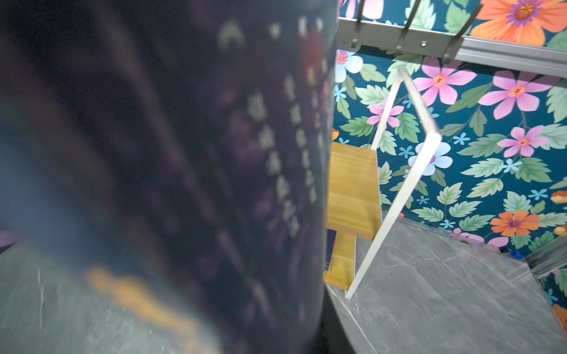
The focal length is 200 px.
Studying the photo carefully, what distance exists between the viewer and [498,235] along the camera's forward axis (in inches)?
20.51

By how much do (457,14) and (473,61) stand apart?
0.076 meters

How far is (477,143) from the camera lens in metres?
0.420

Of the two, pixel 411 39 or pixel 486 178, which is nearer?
pixel 411 39

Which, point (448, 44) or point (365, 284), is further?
point (365, 284)

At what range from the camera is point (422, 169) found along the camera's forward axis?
18.9 cm

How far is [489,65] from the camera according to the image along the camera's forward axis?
1.049 feet

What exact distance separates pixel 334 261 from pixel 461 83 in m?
0.406

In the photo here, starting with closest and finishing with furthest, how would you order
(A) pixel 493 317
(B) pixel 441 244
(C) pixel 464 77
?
(C) pixel 464 77 → (A) pixel 493 317 → (B) pixel 441 244

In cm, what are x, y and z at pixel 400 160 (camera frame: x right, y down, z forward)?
(26.0, -2.3, 50.1)

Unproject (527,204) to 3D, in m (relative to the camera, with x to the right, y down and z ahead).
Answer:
(0.526, 0.073, 0.453)

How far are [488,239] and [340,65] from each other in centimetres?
58.3

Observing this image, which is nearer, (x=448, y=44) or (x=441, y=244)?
(x=448, y=44)

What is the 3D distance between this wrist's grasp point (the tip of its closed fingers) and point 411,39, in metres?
0.394

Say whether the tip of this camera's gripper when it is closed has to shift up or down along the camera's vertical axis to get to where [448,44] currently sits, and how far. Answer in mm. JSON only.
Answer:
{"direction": "up", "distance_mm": 240}

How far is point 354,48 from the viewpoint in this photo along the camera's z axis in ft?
1.305

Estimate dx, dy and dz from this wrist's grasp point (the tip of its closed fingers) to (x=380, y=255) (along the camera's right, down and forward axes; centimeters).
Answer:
(20.2, 14.0, 38.4)

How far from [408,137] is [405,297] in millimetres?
324

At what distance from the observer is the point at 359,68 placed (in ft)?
1.360

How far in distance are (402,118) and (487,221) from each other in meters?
0.348

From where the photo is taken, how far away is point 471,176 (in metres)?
0.463

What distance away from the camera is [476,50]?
31.3cm

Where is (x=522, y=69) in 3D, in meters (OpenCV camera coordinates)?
(0.352, -0.148, 0.309)

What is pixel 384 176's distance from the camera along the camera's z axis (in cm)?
53.8

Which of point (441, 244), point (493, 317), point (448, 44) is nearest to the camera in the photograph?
point (448, 44)

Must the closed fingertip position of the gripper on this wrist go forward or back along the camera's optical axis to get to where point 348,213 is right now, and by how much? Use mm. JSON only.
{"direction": "forward", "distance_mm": 203}

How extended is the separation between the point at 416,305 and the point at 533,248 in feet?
1.252
